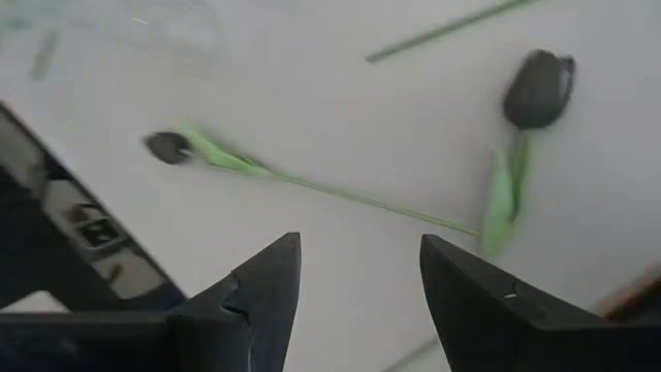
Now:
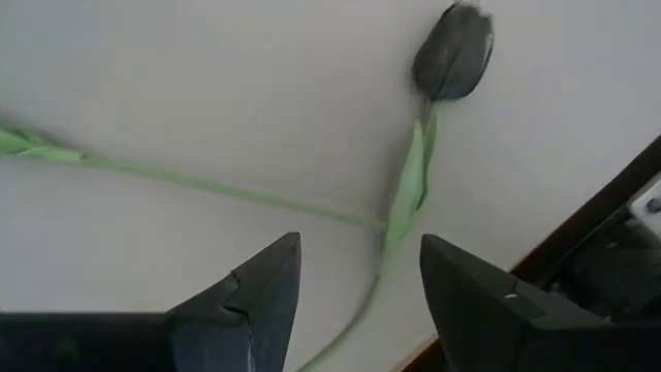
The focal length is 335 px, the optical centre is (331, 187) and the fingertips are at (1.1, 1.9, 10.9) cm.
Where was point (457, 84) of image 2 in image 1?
[538, 116]
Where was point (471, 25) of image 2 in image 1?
[546, 67]
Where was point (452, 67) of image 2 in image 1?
[532, 102]
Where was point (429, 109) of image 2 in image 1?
[518, 136]
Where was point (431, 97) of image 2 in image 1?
[519, 127]
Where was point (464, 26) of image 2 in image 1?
[539, 68]
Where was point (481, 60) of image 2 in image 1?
[558, 94]
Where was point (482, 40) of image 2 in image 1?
[557, 78]
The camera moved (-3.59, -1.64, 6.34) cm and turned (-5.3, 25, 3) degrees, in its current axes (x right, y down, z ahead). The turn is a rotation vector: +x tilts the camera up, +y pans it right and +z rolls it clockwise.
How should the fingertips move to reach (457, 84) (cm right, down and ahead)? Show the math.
Match in image 1: (538, 116)
Lens distortion: small
Corrected for the turn = (538, 116) rotated by (5.3, -25, -3) degrees = (369, 89)
Parallax in x = 369 - 457 = -88 px
Pixels from centre = 369 - 331 = 38 px
Depth = (focal length * move right - pixels from centre * move ahead) / parallax = (335 * (-3.59) - 38 * 6.34) / (-88) = (-1202.65 - 240.92) / (-88) = -1443.57 / (-88) = 16.4 cm
Right of the camera = (x - centre x) * depth / focal length = (457 - 331) * 16.4 / 335 = 6.2 cm
Down from the camera = (y - centre y) * depth / focal length = (84 - 187) * 16.4 / 335 = -5.0 cm
Offset = (right, down, depth) - fingertips = (6.2, -5.0, 16.4) - (1.1, 1.9, 10.9) = (5.1, -6.9, 5.5) cm
Would the fingertips close on that exact spot? no
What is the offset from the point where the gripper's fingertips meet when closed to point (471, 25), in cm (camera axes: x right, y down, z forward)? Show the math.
Match in image 1: (546, 67)
Lens distortion: small
Corrected for the turn = (546, 67) rotated by (5.3, -25, -3) degrees = (374, 45)
Parallax in x = 374 - 471 = -97 px
Pixels from centre = 374 - 331 = 43 px
Depth = (focal length * move right - pixels from centre * move ahead) / parallax = (335 * (-3.59) - 43 * 6.34) / (-97) = (-1202.65 - 272.62) / (-97) = -1475.27 / (-97) = 15.2 cm
Right of the camera ≈ 6.4 cm
Down from the camera ≈ -7.5 cm
Offset = (right, down, depth) - fingertips = (6.4, -7.5, 15.2) - (1.1, 1.9, 10.9) = (5.3, -9.4, 4.3) cm
Would the fingertips close on that exact spot? no
